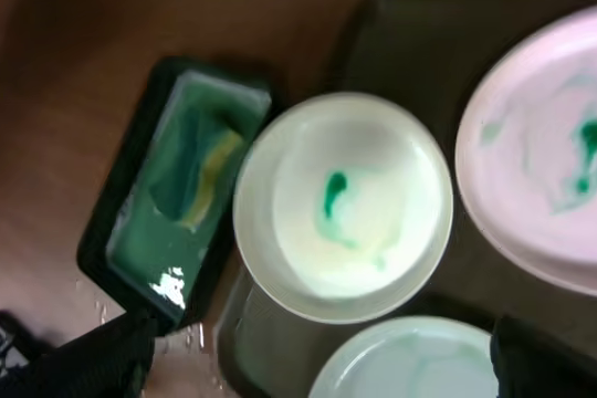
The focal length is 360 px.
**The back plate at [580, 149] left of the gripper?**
No.

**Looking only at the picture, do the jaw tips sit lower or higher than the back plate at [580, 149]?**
Lower.

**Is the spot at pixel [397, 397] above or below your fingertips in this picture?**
Below.

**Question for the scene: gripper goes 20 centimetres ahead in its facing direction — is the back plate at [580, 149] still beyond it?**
No.

